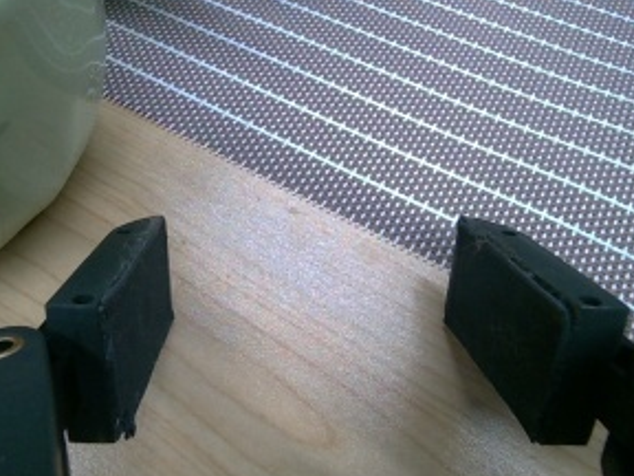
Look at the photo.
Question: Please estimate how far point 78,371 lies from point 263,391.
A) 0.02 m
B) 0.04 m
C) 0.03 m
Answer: B

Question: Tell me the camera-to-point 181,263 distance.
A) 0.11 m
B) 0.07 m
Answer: A

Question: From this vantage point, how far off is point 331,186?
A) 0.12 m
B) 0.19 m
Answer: A

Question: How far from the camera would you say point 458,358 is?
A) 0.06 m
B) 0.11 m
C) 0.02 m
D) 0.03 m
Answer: B

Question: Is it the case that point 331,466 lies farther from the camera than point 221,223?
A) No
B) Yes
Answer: A

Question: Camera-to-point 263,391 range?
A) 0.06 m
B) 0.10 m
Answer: B

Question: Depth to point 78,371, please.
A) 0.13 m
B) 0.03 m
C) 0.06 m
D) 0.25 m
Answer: C

